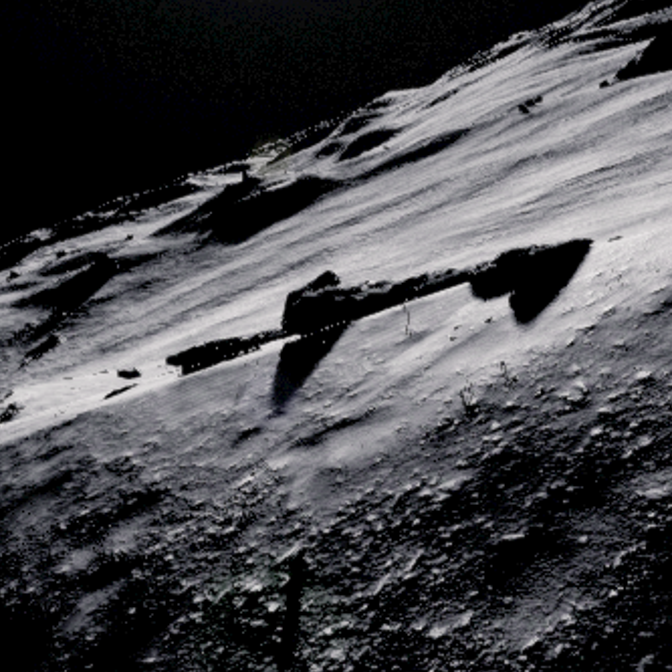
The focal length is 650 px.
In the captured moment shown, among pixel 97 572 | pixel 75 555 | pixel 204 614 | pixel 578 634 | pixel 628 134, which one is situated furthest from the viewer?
pixel 628 134

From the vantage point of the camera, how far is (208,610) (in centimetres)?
482

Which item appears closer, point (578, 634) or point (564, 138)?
point (578, 634)

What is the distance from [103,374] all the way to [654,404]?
120 feet

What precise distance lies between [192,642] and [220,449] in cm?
289

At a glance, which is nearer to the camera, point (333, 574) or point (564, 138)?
point (333, 574)

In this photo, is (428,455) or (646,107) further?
(646,107)

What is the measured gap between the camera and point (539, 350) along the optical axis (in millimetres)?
5376

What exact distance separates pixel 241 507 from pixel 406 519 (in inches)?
73.0

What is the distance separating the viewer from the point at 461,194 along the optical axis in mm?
71997

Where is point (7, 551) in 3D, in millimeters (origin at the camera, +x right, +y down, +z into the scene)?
(-3820, 2477, 7448)

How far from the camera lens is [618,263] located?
627 centimetres

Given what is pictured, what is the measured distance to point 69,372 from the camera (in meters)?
66.7

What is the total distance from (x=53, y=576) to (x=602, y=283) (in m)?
5.94

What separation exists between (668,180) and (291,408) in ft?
138

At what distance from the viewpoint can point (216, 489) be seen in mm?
6629

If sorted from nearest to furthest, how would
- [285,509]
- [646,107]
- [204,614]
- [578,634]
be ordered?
[578,634] < [204,614] < [285,509] < [646,107]

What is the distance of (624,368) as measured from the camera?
462cm

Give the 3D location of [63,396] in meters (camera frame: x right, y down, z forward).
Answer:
(-12.85, 2.81, 29.70)

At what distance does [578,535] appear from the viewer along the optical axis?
3698mm

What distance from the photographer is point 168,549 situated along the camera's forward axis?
5830mm

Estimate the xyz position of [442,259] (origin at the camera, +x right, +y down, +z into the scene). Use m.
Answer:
(6.95, -5.24, 43.58)

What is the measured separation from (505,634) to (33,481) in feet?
24.5
